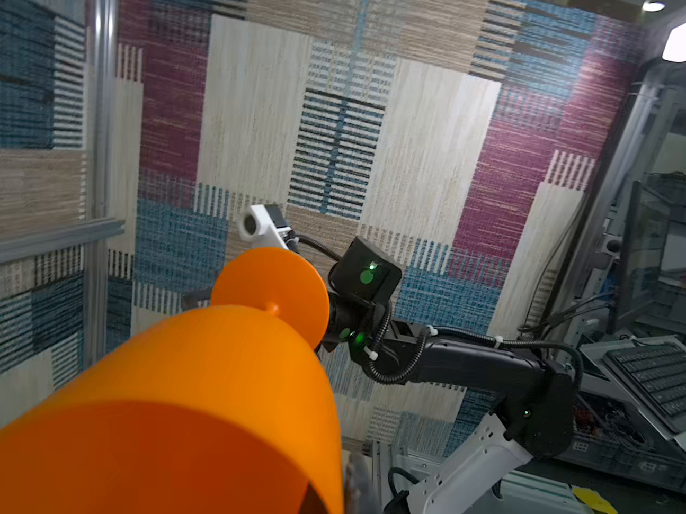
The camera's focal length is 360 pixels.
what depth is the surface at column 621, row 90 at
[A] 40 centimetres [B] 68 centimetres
B
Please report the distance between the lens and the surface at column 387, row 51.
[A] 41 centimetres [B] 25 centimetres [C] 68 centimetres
C
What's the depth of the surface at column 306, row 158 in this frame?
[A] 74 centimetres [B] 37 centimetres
A
